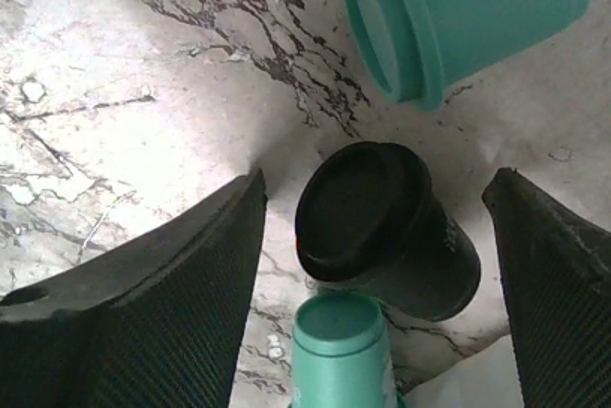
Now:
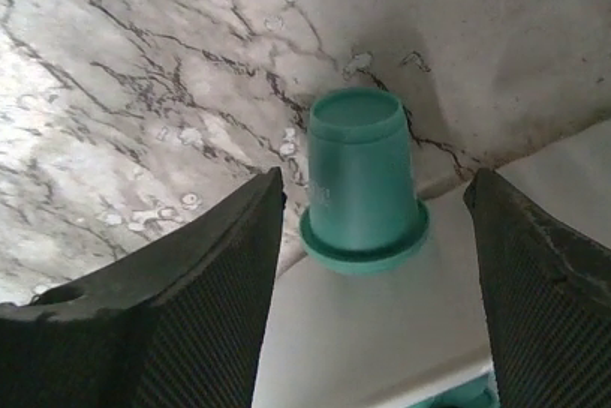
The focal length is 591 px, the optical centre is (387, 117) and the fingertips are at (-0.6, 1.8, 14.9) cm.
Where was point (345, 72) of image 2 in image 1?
[307, 283]
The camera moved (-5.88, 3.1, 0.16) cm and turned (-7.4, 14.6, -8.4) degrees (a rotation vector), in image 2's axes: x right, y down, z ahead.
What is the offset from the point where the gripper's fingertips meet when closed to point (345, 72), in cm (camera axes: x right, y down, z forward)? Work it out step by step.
Match in image 1: (307, 283)
Lens distortion: small
Without the rotation = (307, 283) rotated by (7.4, -14.6, 8.4) degrees = (130, 187)
Shift in x = 130 − 345 = -215 px
Pixels from centre = 130 − 387 = -257 px
Depth = (focal length × move right − pixels from centre × move ahead) ÷ shift = (591 × (-5.88) − (-257) × 0.16) ÷ (-215) = (-3475.08 − (-41.12)) ÷ (-215) = -3433.96 ÷ (-215) = 16.0 cm
Right of the camera = (x − centre x) × depth ÷ focal length = (345 − 387) × 16.0 ÷ 591 = -1.1 cm
Down from the camera = (y − centre y) × depth ÷ focal length = (72 − 117) × 16.0 ÷ 591 = -1.2 cm
From the fingertips = (right, down, depth) − fingertips = (-1.1, -1.2, 16.0) − (-0.6, 1.8, 14.9) = (-0.5, -3.0, 1.1) cm
Would the fingertips close on that exact spot? no
